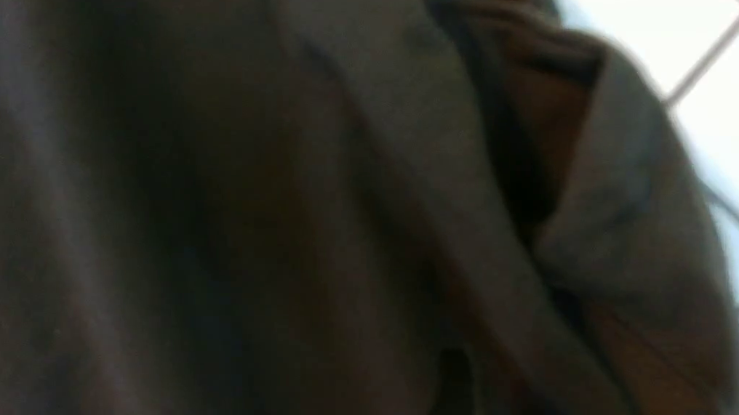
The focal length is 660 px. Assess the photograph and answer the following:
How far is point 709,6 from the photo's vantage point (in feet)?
0.495

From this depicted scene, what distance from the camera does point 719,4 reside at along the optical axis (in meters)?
0.151

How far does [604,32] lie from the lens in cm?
15.2

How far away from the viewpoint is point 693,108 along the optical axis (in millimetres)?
153

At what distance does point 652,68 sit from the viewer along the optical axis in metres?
0.152

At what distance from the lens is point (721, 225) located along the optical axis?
0.505ft

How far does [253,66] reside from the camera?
6.19 inches

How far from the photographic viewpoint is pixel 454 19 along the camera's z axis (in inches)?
5.94

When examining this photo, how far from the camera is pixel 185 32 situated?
15.8cm
